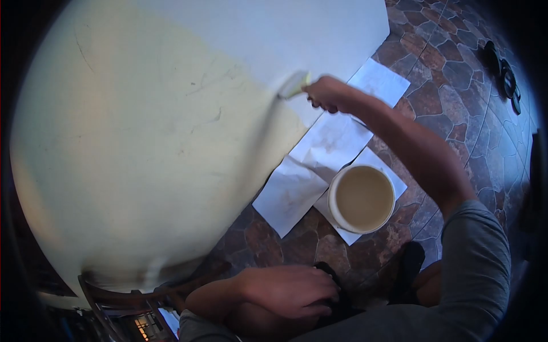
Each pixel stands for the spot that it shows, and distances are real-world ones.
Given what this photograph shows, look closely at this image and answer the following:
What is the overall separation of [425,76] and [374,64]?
0.24 meters

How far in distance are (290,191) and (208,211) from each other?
13.22 inches

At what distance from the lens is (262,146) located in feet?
1.84

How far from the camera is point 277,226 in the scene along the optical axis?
0.71 meters

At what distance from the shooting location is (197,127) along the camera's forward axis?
0.36 meters

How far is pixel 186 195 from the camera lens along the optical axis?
50.1 centimetres

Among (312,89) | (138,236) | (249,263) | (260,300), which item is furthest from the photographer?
(249,263)

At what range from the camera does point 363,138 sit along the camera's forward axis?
1.896 feet

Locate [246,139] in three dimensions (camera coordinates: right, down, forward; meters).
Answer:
(-0.086, -0.098, 0.497)

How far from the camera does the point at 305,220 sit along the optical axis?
656 mm

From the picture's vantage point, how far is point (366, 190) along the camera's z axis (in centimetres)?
51.1

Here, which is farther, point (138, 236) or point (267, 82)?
point (138, 236)

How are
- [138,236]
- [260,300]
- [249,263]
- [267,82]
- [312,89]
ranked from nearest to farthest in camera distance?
[260,300], [312,89], [267,82], [138,236], [249,263]

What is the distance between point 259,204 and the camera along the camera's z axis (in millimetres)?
771

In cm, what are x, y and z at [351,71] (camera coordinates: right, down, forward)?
(31.0, -42.1, 58.2)

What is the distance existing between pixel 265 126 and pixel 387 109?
35.0 cm

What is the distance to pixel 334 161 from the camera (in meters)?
0.60

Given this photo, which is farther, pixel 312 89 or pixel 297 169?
pixel 297 169

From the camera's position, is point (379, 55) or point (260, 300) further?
point (379, 55)

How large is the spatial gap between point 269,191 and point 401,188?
524mm

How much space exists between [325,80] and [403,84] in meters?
0.50

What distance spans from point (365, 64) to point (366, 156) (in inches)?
16.23

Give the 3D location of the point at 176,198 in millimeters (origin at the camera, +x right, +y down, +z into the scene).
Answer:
(-306, 75, 472)
